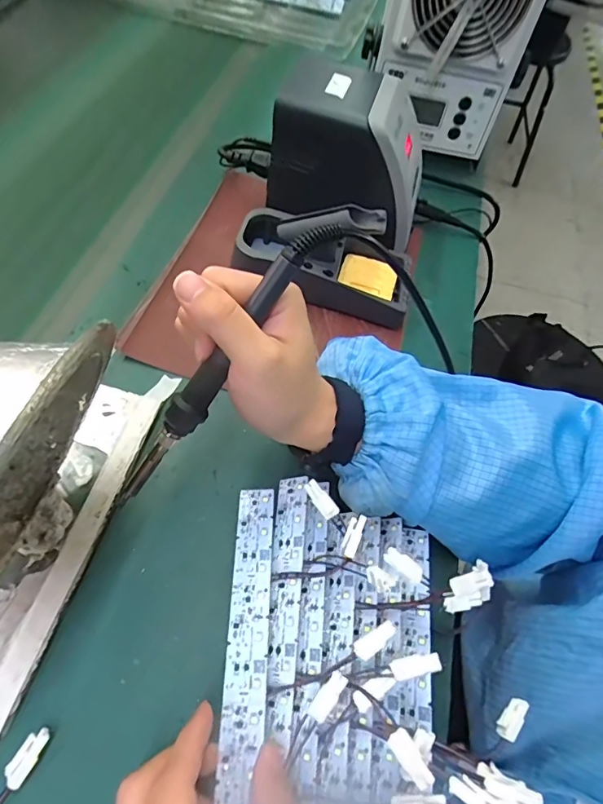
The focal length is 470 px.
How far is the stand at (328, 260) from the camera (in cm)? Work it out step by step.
Edge pixels: (237, 234), (406, 302)
Actual size parallel to the image plane: about 16.9 cm
Size in the image = sqrt((406 - 237)^2 + (302 - 234)^2) = 182 px
Distance = focal length * actual size / size in the image = 470 * 16.9 / 182 = 43.6 cm
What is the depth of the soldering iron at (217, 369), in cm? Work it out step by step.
Edge pixels: (352, 227), (120, 505)
Actual size parallel to the image plane: about 20.0 cm
Size in the image = sqrt((352 - 120)^2 + (505 - 227)^2) = 362 px
Distance = focal length * actual size / size in the image = 470 * 20.0 / 362 = 26.0 cm
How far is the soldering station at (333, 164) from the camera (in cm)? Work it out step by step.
Edge pixels: (386, 74), (388, 247)
Actual size parallel to the image plane: about 17.3 cm
Size in the image = sqrt((388 - 386)^2 + (247 - 74)^2) = 173 px
Distance = focal length * actual size / size in the image = 470 * 17.3 / 173 = 47.0 cm
